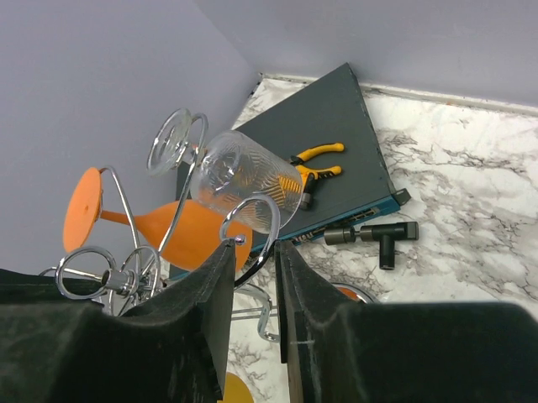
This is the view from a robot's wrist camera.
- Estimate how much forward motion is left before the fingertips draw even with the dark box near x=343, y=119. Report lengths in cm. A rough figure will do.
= 37
